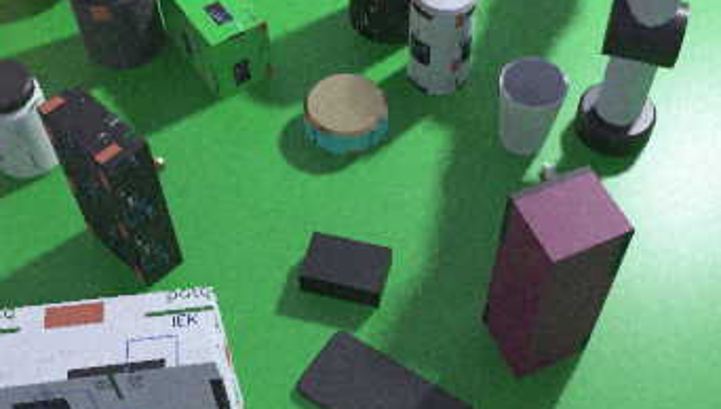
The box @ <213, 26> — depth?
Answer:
The box @ <213, 26> sits about 37.8 inches away.
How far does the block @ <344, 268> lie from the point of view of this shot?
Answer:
33.7 inches or so.
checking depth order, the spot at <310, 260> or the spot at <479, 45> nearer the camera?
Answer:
The spot at <310, 260> is in front.
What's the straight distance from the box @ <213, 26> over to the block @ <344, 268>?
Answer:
About 11.3 inches apart.
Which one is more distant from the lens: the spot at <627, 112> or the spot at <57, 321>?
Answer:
The spot at <627, 112>, I'd say.
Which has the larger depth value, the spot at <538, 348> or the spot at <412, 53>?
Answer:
the spot at <412, 53>
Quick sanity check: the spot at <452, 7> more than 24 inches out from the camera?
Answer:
yep
